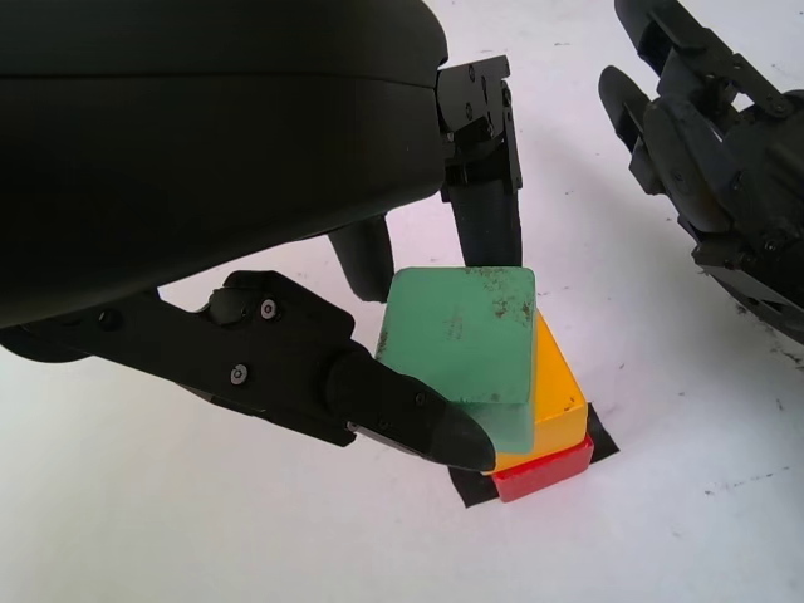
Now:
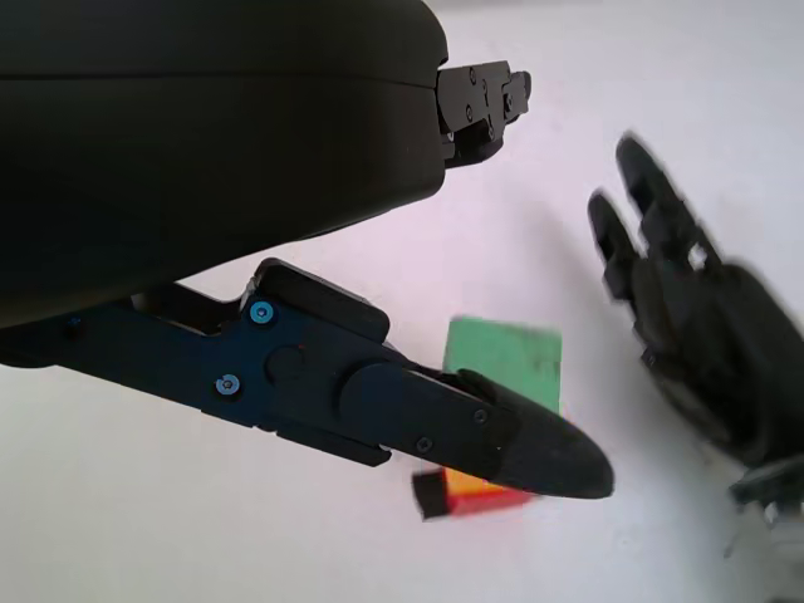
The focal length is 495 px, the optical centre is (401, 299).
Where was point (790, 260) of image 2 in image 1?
out of view
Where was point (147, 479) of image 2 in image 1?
[171, 531]
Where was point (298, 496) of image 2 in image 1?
[321, 544]
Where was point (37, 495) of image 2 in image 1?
[69, 552]
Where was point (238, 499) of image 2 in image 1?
[260, 549]
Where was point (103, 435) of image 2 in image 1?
[128, 486]
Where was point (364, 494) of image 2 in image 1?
[391, 539]
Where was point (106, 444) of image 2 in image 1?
[131, 495]
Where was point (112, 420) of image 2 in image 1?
[136, 470]
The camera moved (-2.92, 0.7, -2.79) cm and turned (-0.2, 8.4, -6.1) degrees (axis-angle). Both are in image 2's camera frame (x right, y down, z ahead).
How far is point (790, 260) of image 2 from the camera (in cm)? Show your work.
Same point in image 1: out of view, so can't triangulate
Depth ~ 30.0 cm
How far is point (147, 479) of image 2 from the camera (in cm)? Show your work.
Same point in image 1: (171, 531)
Lens distortion: small
Corrected for the turn = (171, 531) rotated by (0.2, -8.4, 6.1) degrees = (50, 517)
Parallax in x = 50 - 147 = -97 px
Pixels from centre = 50 - 401 = -351 px
Depth = (focal length * move right - pixels from centre * move ahead) / parallax = (495 * (-2.92) - (-351) * (-2.79)) / (-97) = (-1445.4 - 979.29) / (-97) = -2424.69 / (-97) = 25.0 cm
